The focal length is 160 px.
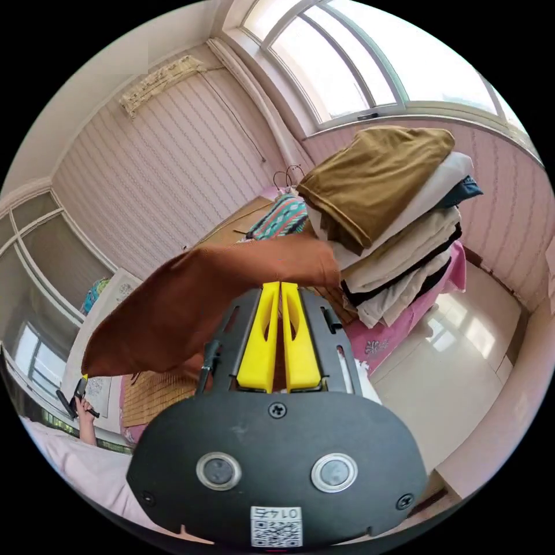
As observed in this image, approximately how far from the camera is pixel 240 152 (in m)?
1.274

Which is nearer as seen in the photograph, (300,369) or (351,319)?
(300,369)

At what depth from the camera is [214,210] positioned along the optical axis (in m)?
1.482

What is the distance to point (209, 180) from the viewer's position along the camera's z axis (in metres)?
1.293

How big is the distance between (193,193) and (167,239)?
514mm

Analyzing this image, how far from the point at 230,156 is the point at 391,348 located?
1.815 m

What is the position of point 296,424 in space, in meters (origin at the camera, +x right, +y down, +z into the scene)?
(0.006, 0.044, 0.039)

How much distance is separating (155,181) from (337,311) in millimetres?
1689

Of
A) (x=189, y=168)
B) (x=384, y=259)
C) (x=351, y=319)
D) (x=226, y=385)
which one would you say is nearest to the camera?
(x=226, y=385)

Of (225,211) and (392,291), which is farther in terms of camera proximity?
(225,211)

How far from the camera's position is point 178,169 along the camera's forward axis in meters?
1.094

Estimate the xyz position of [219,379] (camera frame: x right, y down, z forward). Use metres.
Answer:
(-0.023, 0.039, 0.057)

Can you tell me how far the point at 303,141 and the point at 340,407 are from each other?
194.9 cm

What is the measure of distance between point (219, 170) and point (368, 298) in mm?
1633

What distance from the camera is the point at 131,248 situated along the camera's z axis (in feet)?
3.954

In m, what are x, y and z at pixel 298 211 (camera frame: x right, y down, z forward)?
(0.087, -0.277, 0.607)

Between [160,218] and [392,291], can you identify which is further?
[160,218]

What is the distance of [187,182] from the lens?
1202 millimetres

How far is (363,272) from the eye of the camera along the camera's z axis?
267mm

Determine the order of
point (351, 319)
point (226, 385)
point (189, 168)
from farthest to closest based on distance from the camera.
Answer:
point (189, 168)
point (351, 319)
point (226, 385)

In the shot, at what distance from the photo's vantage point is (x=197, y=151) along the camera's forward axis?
107.8 cm

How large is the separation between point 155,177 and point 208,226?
2.407 feet

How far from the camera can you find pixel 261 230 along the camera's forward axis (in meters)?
0.714
